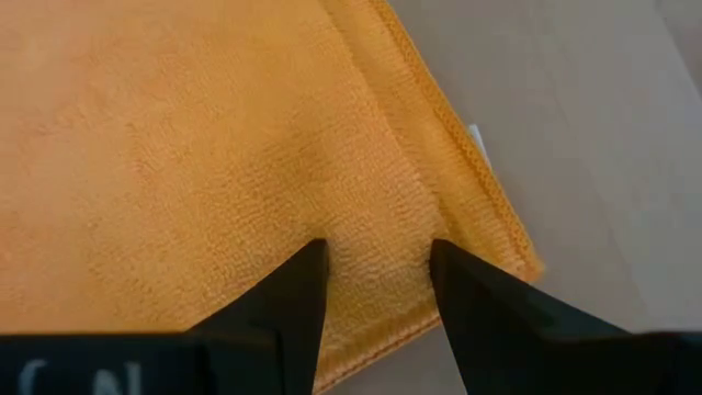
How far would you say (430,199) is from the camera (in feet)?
0.362

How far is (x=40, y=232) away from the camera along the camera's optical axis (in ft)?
0.372

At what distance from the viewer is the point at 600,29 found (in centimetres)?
12.2

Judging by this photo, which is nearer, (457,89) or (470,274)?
(470,274)

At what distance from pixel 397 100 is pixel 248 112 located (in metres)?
0.049

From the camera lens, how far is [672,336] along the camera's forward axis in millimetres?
36

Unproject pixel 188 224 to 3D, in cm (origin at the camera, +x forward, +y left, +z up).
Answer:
(11.3, 5.2, -0.8)

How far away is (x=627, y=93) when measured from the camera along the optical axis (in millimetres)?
118

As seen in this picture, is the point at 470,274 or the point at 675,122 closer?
the point at 470,274

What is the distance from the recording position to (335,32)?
119mm

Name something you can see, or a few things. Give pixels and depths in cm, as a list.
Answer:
- orange towel [197, 143]: 11.6 cm

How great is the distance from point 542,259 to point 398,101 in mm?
67

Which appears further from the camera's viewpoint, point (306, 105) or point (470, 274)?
point (306, 105)

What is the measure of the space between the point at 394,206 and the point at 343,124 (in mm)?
31

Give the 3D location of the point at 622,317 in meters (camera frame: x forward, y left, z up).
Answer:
(0.106, -0.081, -0.036)

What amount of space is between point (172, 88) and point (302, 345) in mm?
98

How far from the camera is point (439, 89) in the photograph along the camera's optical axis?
11.5cm

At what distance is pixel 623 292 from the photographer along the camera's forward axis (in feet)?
0.351
